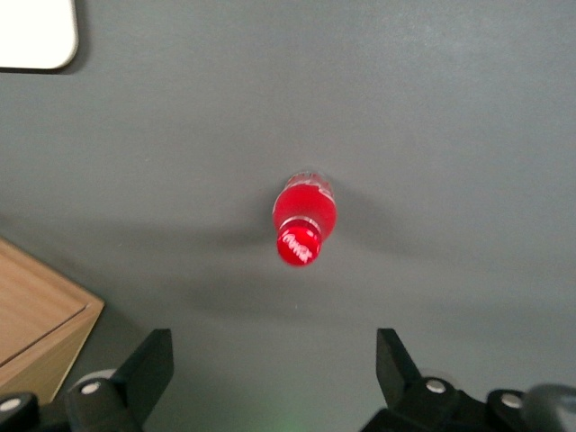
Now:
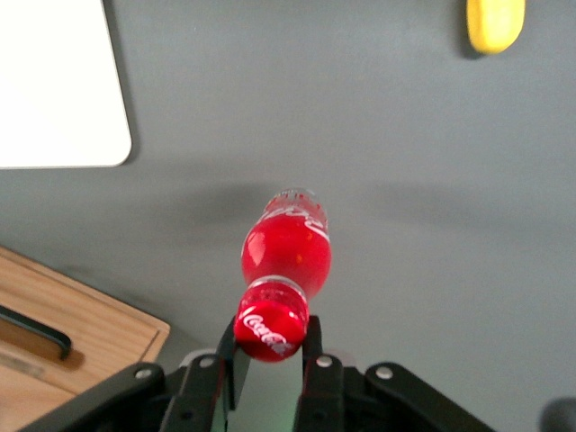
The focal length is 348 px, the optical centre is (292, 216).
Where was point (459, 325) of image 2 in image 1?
[486, 329]
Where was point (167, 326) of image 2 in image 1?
[100, 303]
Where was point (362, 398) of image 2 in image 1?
on the gripper
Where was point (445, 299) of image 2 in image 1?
[470, 289]
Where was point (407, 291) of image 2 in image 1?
[419, 274]
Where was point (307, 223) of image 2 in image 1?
moved
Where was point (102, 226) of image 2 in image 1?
[30, 157]
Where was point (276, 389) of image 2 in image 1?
[238, 409]
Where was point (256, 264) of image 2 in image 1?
moved
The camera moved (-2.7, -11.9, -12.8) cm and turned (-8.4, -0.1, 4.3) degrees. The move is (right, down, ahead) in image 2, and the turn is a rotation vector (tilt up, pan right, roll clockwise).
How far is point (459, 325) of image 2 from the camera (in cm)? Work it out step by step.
Match in image 1: (486, 329)
Lens distortion: small
With the camera's turn undone = (486, 329) rotated by (8.4, 0.1, -4.3) degrees = (486, 261)
Disparity in y = 261 - 325 = -64 px
Pixels from centre = 261 - 216 = 45 px
Depth = (focal length · move down - pixels from centre · move ahead) / disparity = (348 · (-11.9) - 45 · (-12.8)) / (-64) = (-4141.2 - (-576)) / (-64) = -3565.2 / (-64) = 55.7 cm
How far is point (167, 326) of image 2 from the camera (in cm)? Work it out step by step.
Match in image 1: (100, 303)
Lens distortion: small
With the camera's turn undone = (100, 303) rotated by (8.4, 0.1, -4.3) degrees = (111, 264)
Disparity in y = 264 - 326 = -62 px
Pixels from centre = 264 - 216 = 48 px
Depth = (focal length · move down - pixels from centre · move ahead) / disparity = (348 · (-11.9) - 48 · (-12.8)) / (-62) = (-4141.2 - (-614.4)) / (-62) = -3526.8 / (-62) = 56.9 cm
